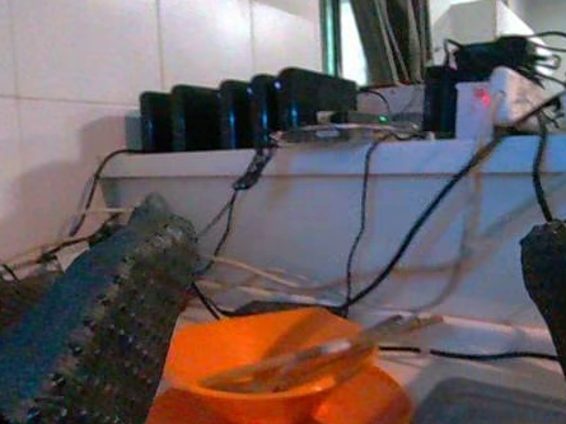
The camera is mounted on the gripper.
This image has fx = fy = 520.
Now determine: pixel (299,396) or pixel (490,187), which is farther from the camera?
Pixel (490,187).

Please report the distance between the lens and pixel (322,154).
61.6 cm.

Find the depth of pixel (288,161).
65.4 cm.

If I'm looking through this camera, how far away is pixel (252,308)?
66.1 cm.

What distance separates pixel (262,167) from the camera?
56.9 cm.

